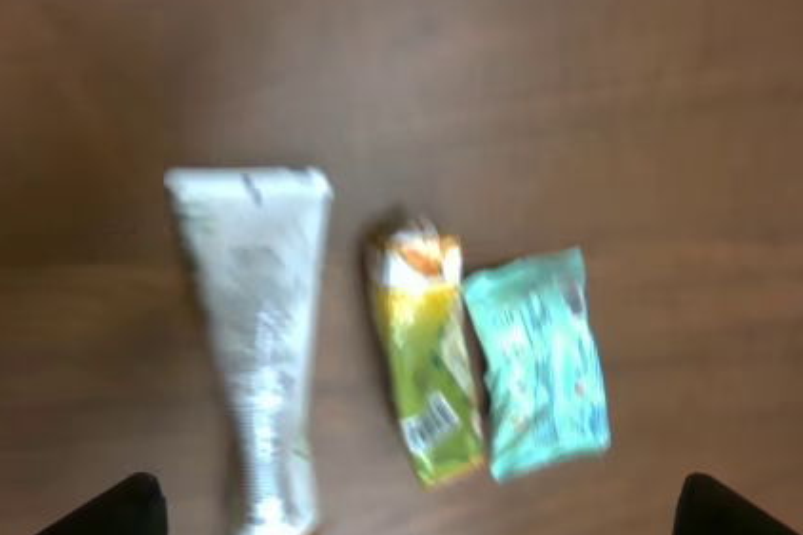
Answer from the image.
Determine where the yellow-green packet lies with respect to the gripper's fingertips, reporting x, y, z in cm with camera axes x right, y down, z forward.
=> (0.2, -4.5, 19.6)
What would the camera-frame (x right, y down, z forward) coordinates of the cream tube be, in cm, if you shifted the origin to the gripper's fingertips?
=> (-7.7, -7.2, 21.0)
